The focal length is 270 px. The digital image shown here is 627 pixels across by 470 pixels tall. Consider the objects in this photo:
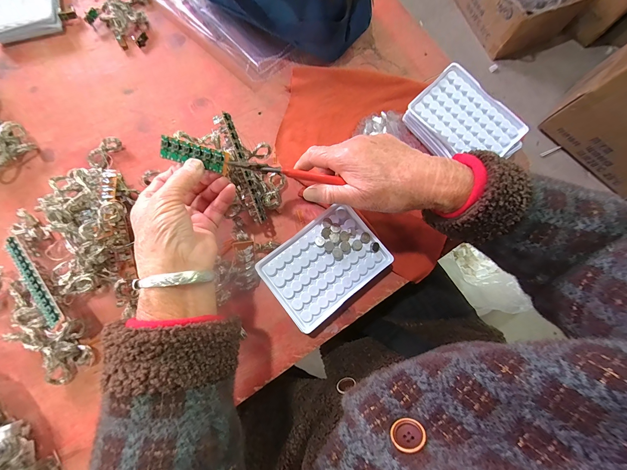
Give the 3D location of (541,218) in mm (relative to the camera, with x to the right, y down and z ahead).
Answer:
(202, -14, 239)

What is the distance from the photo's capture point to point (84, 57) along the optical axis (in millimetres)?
382

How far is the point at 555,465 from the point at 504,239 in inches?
6.59

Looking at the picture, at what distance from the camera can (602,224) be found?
0.23 meters

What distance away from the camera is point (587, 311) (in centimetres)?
23.0

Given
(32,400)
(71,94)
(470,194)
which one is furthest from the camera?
(71,94)

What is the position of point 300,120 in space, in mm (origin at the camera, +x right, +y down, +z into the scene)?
(-17, -156, 366)

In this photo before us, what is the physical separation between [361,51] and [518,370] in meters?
0.42

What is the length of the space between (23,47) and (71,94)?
11.1 centimetres

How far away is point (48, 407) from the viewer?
296 millimetres

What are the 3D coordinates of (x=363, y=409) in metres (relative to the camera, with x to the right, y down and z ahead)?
(0.040, 0.138, 0.213)

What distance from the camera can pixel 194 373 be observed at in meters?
0.19

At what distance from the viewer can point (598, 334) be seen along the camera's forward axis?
21.8cm

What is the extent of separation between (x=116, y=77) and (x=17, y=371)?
15.12 inches

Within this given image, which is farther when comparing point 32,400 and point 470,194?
point 32,400

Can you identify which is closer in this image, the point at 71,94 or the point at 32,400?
the point at 32,400

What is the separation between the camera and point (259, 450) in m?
0.36

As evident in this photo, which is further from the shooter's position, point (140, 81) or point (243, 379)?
point (140, 81)

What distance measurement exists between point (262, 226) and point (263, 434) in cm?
28.2

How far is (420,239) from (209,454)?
0.974ft

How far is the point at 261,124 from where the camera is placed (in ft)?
1.19

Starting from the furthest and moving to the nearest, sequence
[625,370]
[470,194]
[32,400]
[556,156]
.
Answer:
[556,156] → [32,400] → [470,194] → [625,370]

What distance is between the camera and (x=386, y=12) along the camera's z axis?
1.336 feet
